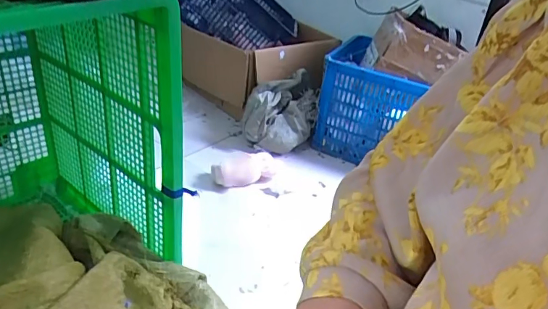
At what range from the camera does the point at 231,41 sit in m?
1.923

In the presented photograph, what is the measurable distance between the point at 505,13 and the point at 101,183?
1049 mm

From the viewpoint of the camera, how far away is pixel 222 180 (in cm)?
145.4

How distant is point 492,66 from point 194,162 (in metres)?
1.345

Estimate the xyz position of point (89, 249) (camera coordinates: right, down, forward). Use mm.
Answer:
(-400, 205, 967)

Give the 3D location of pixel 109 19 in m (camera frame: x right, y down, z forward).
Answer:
(-0.305, -0.250, 0.830)

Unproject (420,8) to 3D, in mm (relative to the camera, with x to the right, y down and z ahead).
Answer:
(489, -489, 1494)

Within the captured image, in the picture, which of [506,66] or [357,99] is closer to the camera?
[506,66]

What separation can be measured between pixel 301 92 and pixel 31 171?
0.931 m

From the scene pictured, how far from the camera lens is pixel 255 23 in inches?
87.61

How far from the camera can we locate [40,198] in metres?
1.272

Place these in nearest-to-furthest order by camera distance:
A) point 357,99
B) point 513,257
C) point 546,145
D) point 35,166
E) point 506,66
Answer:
point 513,257 → point 546,145 → point 506,66 → point 35,166 → point 357,99

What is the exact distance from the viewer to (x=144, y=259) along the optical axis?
988mm

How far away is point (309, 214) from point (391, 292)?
4.006 ft

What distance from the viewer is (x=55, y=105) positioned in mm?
1151

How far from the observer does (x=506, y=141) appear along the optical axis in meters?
0.223

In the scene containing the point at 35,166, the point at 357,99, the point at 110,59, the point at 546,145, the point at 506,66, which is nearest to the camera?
the point at 546,145

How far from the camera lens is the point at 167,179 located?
2.959 ft

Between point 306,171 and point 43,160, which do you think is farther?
point 306,171

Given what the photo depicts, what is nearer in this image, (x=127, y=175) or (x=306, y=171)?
(x=127, y=175)

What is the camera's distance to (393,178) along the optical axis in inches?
12.77

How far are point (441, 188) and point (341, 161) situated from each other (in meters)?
1.479

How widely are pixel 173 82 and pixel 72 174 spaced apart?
1.999ft
